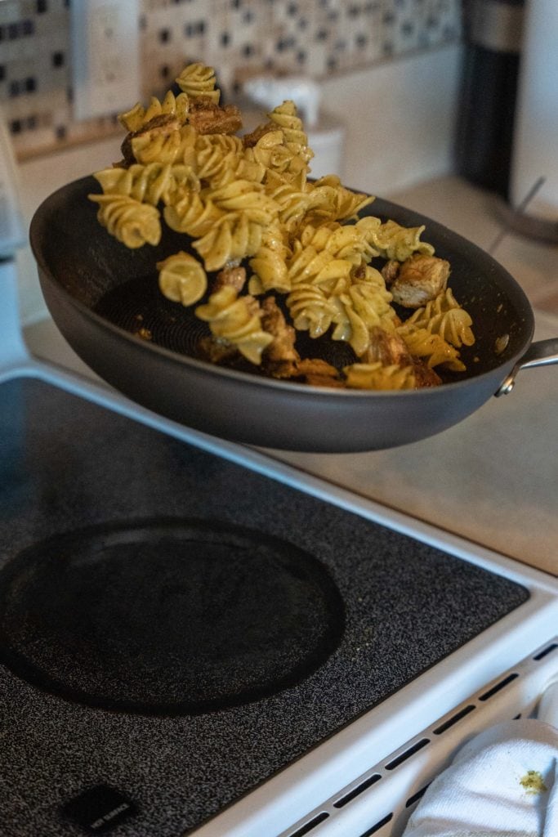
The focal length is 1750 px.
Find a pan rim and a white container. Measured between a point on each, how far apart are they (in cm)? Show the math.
Pan rim: at (284, 383), depth ≈ 96.8 cm
White container: at (310, 114), depth ≈ 154.6 cm
Offset across the image ≈ 25.1 cm
Depth offset = 154.6 − 96.8 = 57.8 cm
Total distance = √(offset across the image² + depth offset²) = √(25.1² + 57.8²) = 63.0 cm
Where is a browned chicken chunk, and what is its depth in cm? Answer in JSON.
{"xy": [398, 356], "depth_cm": 105.6}
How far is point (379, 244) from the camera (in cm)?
111.5
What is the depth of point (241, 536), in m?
1.15
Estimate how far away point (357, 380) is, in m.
1.02
